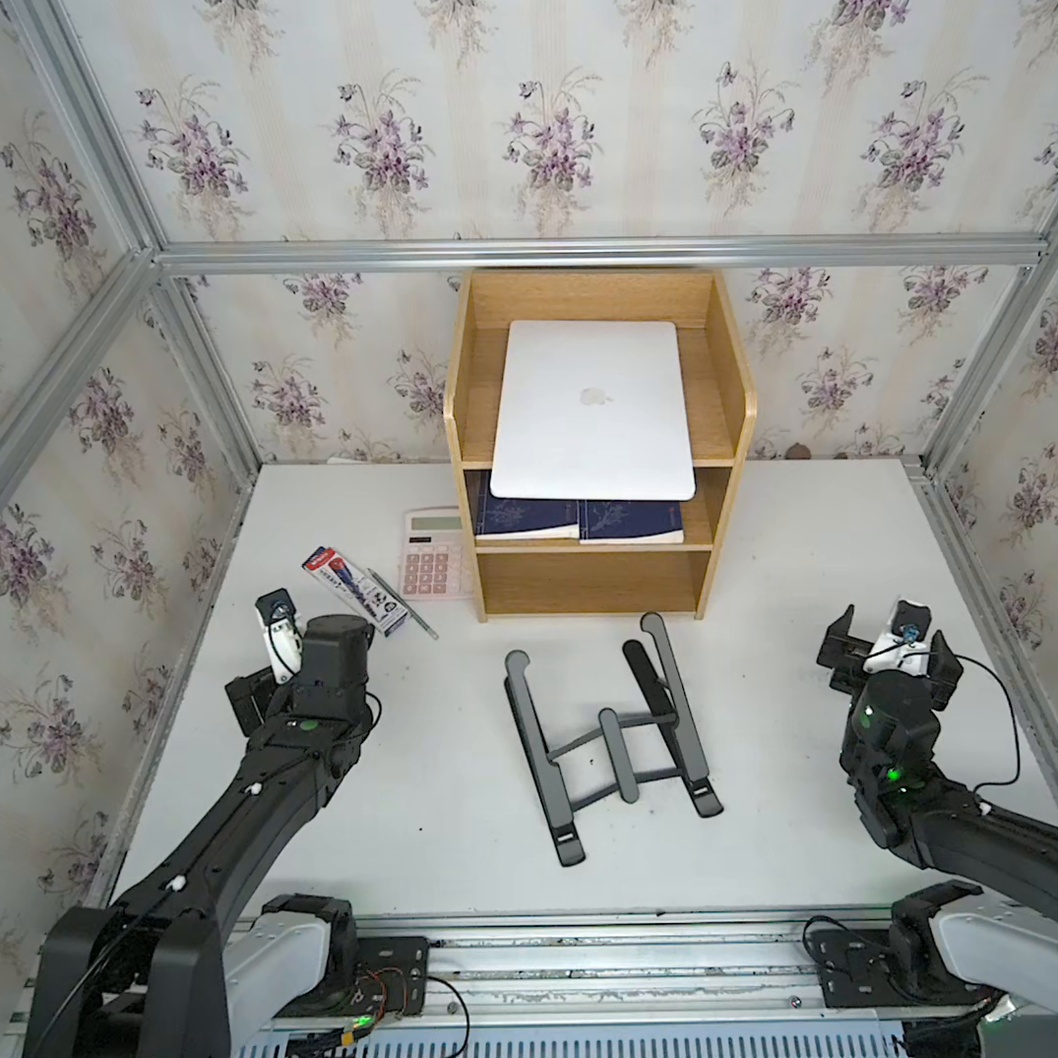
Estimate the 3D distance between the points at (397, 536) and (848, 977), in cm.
80.9
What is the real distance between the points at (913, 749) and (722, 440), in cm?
36.5
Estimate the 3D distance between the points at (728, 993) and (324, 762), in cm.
48.5
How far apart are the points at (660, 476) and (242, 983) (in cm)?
55.3
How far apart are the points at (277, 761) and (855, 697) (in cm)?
56.8
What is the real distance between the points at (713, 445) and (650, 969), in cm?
56.7
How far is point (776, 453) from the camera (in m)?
1.269
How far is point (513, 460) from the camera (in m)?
0.767
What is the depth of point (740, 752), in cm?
89.3
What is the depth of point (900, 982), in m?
0.721
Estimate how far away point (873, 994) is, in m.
0.733
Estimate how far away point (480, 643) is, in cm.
101.6
